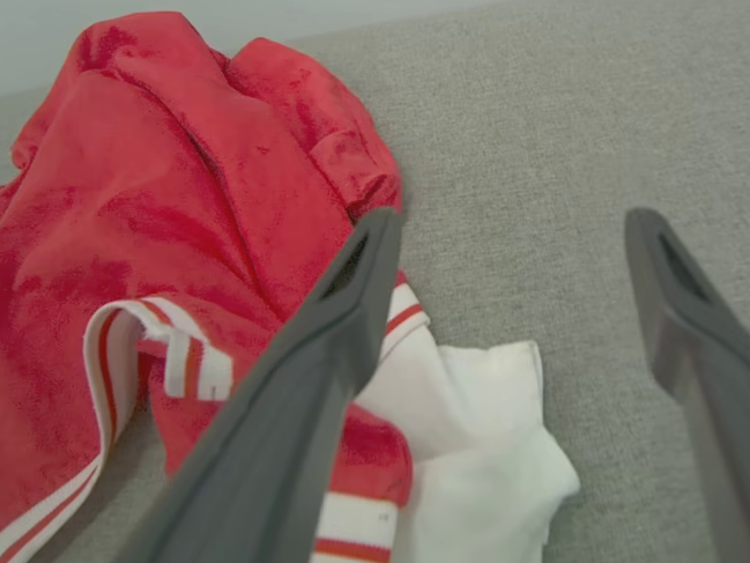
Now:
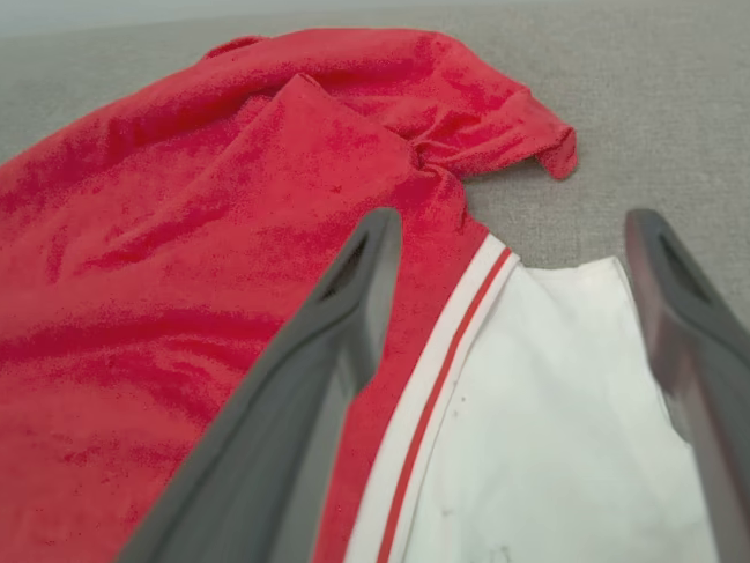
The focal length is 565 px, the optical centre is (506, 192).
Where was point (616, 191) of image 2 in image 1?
[439, 201]
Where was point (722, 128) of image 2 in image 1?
[551, 119]
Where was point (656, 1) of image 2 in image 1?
[490, 7]
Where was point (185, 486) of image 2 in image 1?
on the gripper
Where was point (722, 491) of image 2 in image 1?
on the gripper
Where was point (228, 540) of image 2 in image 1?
on the gripper
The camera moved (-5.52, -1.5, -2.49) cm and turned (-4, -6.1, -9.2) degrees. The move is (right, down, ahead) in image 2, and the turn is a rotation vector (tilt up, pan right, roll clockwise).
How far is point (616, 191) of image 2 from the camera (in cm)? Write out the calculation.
In image 1: (439, 201)
Lens distortion: small
Without the rotation = (439, 201) rotated by (4, 6.1, 9.2) degrees = (502, 156)
Disparity in x = 502 - 616 = -114 px
Pixels from centre = 502 - 506 = -4 px
Depth = (focal length · move right - pixels from centre · move ahead) / disparity = (565 · (-5.52) - (-4) · (-2.49)) / (-114) = (-3118.8 - 9.96) / (-114) = -3128.76 / (-114) = 27.4 cm
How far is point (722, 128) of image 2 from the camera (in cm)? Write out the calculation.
In image 1: (551, 119)
Lens distortion: small
Without the rotation = (551, 119) rotated by (4, 6.1, 9.2) degrees = (628, 90)
Disparity in x = 628 - 722 = -94 px
Pixels from centre = 628 - 506 = 122 px
Depth = (focal length · move right - pixels from centre · move ahead) / disparity = (565 · (-5.52) - 122 · (-2.49)) / (-94) = (-3118.8 - (-303.78)) / (-94) = -2815.02 / (-94) = 29.9 cm
